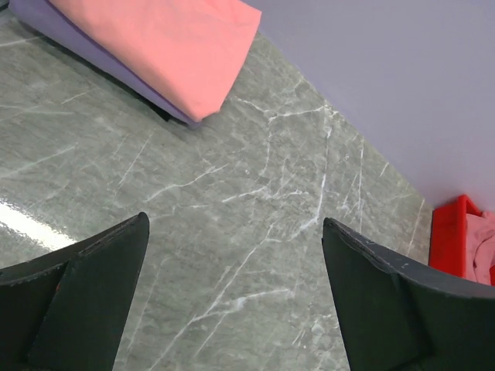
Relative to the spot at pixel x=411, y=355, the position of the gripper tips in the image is higher.
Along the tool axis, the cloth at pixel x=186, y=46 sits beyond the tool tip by 10.6 inches.
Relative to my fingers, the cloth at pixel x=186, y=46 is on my left.
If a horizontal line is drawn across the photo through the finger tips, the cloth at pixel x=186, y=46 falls above it.
